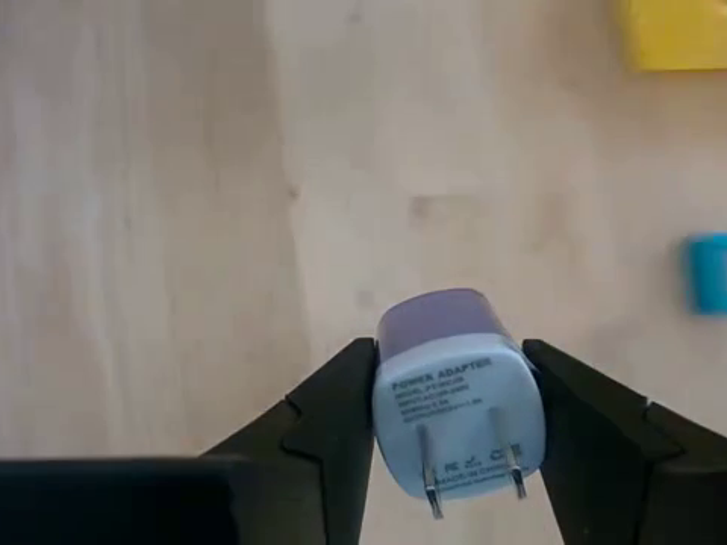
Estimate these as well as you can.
Judging by the image, how wide do you think the small purple-and-white plastic power adapter at (455, 389) is in centimeters? Roughly is fine. Tell me briefly.

The small purple-and-white plastic power adapter at (455, 389) is approximately 3 centimetres in width.

